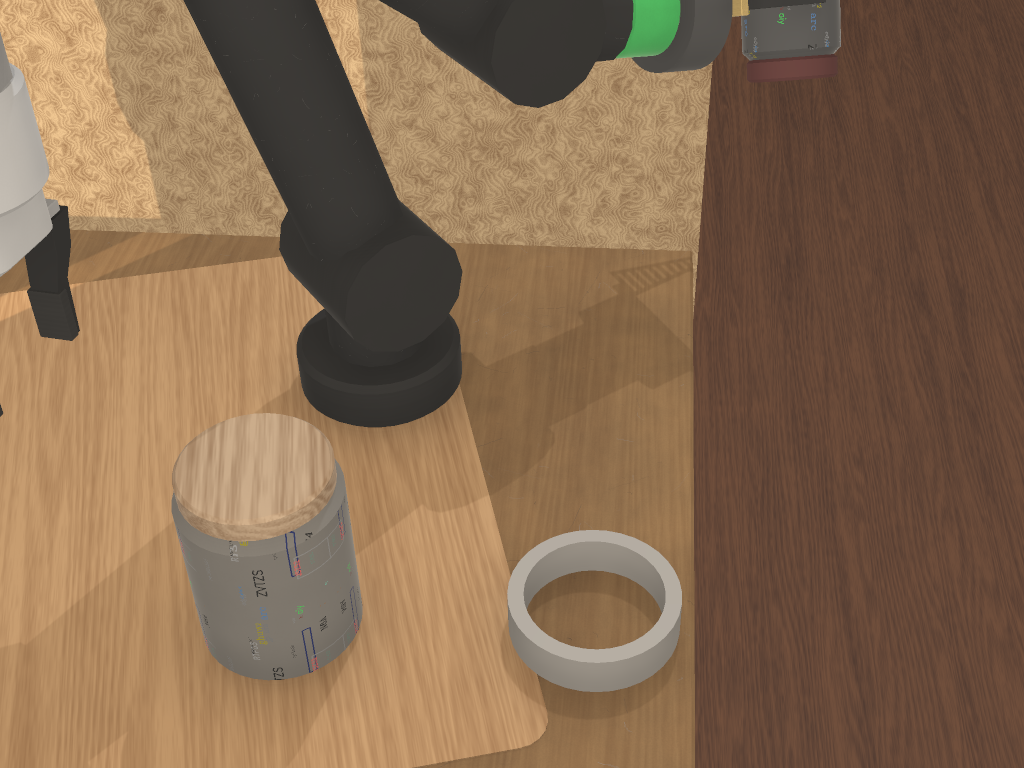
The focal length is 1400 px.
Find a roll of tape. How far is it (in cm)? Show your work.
Pixel: (594, 662)
Edge pixels: (508, 611), (680, 611)
Apparent size = 680 − 508 = 172 px
True size ≈ 9.1 cm
Depth = focal length × true size ÷ apparent size = 1400 × 9.1 ÷ 172 = 74.1 cm
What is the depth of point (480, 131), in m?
1.128
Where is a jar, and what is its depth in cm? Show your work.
Pixel: (792, 42)
Edge pixels: (742, 45), (840, 37)
Apparent size = √((840 − 742)² + (45 − 37)²) = 98 px
True size ≈ 6.4 cm
Depth = focal length × true size ÷ apparent size = 1400 × 6.4 ÷ 98 = 91.4 cm
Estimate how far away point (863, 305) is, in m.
2.093
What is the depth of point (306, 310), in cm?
98.7
